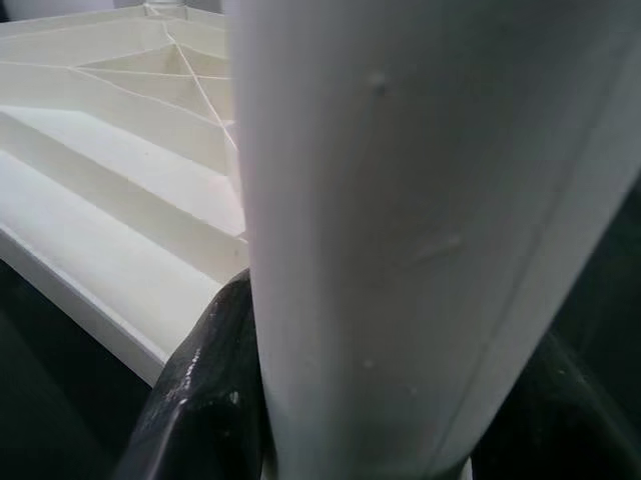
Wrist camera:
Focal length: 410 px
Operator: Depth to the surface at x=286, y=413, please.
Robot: 60 mm
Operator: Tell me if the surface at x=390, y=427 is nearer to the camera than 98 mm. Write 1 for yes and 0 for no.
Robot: 1
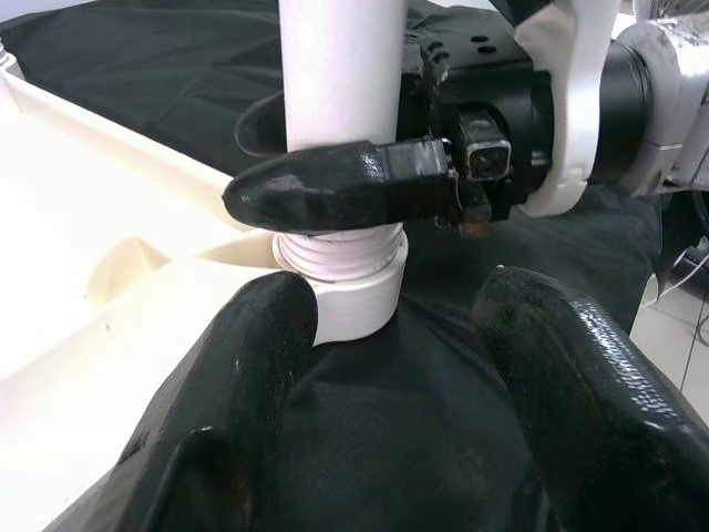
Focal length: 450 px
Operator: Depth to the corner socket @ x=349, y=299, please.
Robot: 165 mm
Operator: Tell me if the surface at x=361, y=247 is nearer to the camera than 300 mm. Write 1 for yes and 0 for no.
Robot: 1
